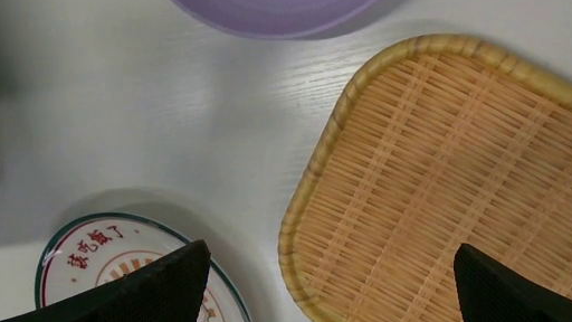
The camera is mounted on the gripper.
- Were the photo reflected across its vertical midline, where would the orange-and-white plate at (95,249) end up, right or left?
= right
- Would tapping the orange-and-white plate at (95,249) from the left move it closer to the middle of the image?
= yes
